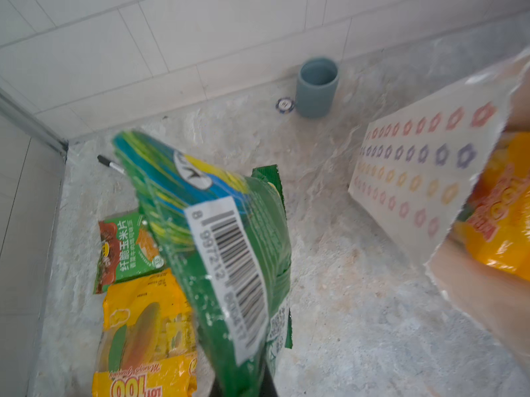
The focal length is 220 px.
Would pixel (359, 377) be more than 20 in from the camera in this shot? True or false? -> False
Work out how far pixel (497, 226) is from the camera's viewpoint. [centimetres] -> 26.9 cm
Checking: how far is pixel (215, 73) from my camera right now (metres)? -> 0.511 m
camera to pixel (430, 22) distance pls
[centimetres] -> 56.2 cm
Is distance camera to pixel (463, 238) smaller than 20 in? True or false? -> True
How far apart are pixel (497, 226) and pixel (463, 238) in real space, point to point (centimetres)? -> 4.4 cm
